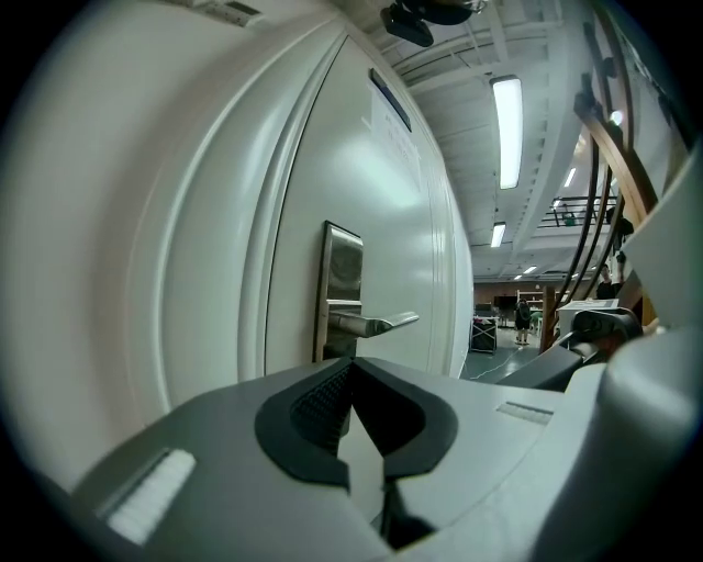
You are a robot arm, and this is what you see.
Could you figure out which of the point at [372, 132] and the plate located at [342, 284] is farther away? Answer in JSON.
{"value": "point at [372, 132]"}
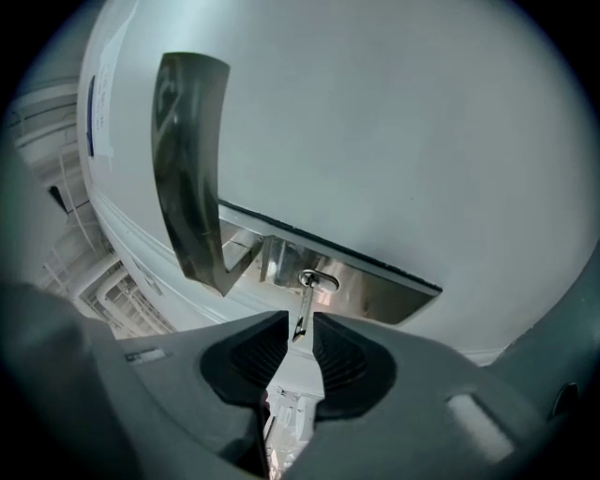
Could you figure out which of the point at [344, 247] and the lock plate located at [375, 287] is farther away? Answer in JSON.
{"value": "lock plate located at [375, 287]"}
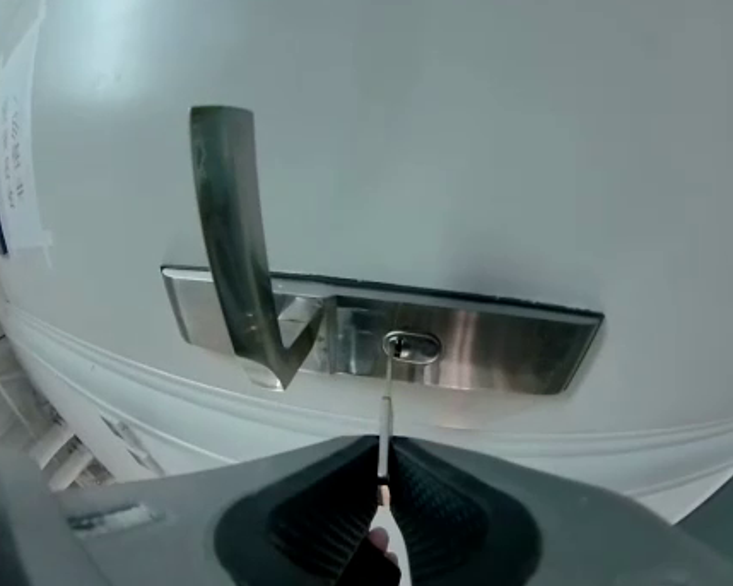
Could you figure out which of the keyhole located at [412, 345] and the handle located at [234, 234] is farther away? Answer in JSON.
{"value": "keyhole"}
